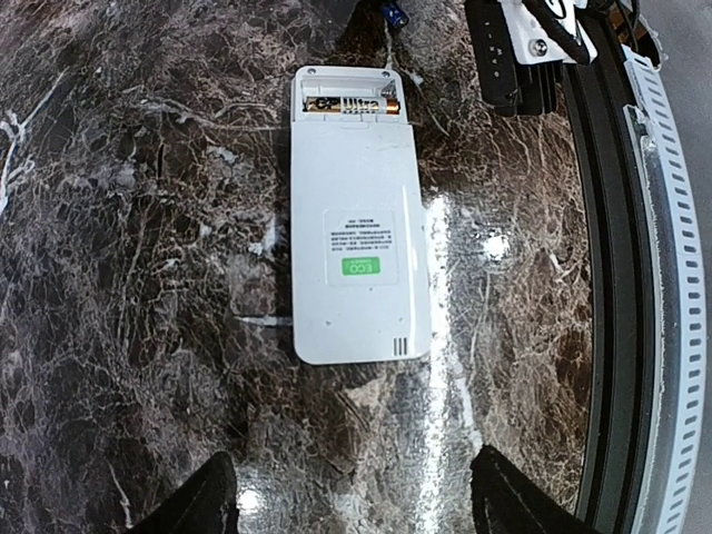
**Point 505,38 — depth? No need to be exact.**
~0.11 m

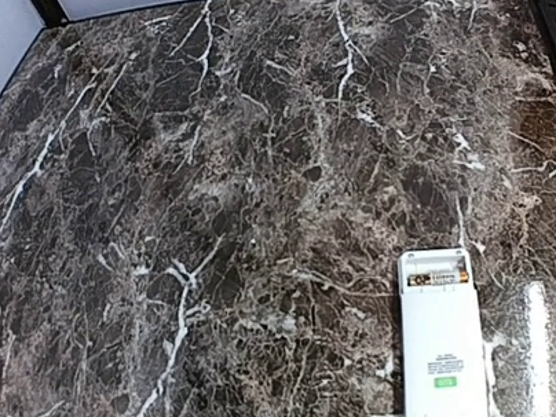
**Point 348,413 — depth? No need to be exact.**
~0.30 m

